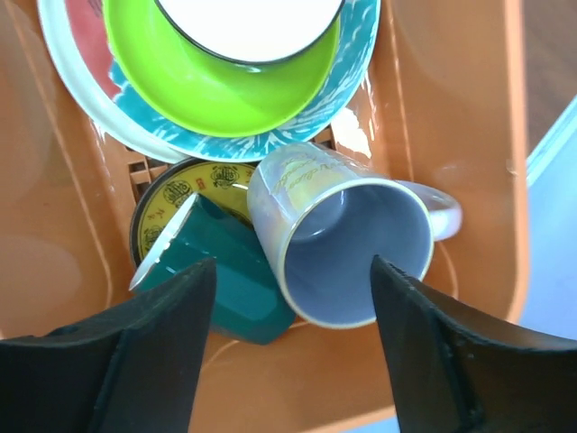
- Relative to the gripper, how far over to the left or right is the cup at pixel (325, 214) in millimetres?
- Right by 24 mm
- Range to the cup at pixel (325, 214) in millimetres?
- 273 mm
